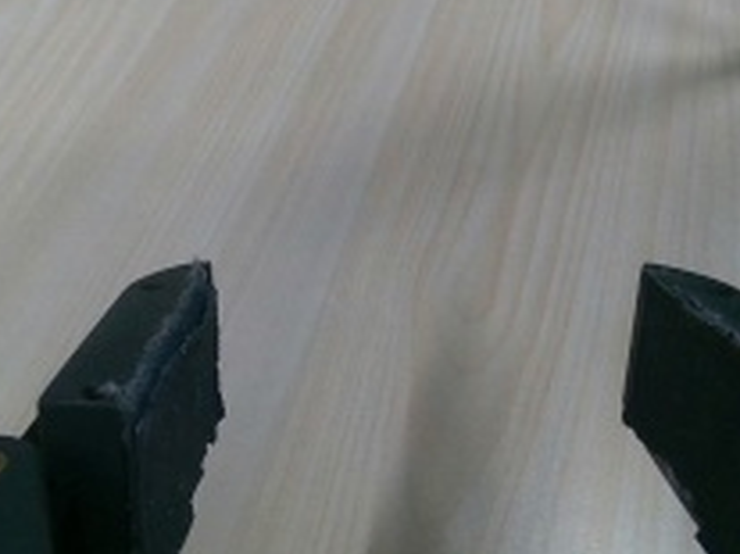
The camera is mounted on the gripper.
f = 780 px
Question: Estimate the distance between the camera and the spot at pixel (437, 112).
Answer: Approximately 22.3 cm.

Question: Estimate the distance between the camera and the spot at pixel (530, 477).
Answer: Approximately 16.2 cm.

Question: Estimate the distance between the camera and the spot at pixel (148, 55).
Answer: Approximately 23.3 cm.

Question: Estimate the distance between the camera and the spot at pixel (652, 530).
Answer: Approximately 15.6 cm.

